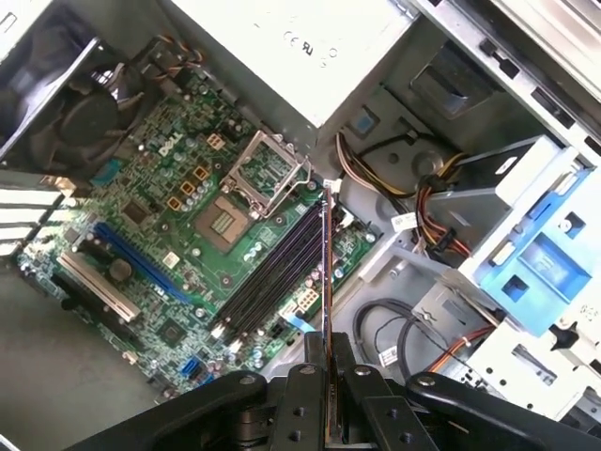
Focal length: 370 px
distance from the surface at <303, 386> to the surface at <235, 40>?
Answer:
17.4cm
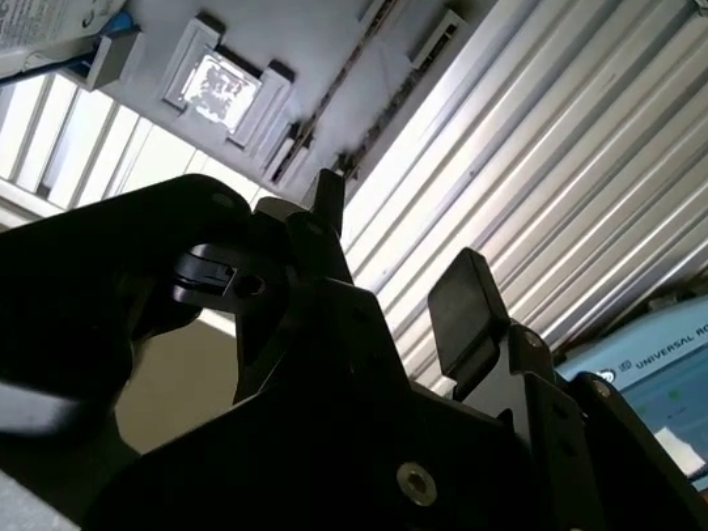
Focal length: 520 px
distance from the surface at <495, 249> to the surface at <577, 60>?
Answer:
13.6cm
